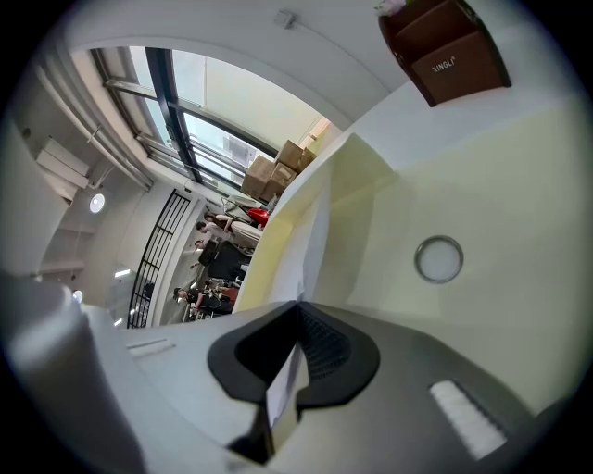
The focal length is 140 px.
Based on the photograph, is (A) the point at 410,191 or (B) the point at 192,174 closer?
(A) the point at 410,191

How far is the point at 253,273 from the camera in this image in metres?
0.209

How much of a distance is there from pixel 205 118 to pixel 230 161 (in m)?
0.805

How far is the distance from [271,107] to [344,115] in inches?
31.46

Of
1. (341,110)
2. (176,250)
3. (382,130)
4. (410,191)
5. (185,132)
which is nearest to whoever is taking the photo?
(410,191)

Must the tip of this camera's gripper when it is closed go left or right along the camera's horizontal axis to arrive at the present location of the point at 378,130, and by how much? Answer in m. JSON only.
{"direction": "right", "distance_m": 0.137}

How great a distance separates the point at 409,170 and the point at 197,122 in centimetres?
239.6

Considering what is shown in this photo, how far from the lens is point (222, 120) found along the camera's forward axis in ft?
4.068

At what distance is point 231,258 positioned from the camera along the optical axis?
166.9 cm

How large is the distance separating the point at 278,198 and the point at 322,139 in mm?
796

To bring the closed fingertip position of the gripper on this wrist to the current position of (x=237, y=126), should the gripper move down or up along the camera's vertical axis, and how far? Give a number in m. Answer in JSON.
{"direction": "up", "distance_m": 1.316}

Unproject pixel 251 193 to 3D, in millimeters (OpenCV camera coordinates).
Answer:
(-388, -330, 1080)

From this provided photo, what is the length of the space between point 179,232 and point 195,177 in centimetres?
200.9

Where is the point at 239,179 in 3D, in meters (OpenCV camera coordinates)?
(-1.141, -1.058, 2.449)

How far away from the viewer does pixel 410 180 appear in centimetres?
10.0

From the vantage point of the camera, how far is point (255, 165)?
967mm

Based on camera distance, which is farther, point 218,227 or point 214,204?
point 214,204

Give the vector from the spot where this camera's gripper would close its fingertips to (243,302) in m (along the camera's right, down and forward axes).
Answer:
(-0.079, 0.051, 0.087)

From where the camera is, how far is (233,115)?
3.856ft

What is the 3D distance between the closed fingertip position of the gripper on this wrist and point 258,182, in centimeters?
101.2

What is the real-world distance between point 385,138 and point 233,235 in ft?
10.310

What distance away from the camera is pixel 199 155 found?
195.0 centimetres

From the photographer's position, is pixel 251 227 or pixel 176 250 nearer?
pixel 251 227

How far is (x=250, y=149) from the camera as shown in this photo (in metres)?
1.613

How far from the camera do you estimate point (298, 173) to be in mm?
1100

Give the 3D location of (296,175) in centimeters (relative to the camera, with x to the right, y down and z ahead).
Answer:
(-2.7, -48.1, 108.7)

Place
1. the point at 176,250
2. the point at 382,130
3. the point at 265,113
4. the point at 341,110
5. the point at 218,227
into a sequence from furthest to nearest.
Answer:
the point at 176,250
the point at 218,227
the point at 265,113
the point at 341,110
the point at 382,130
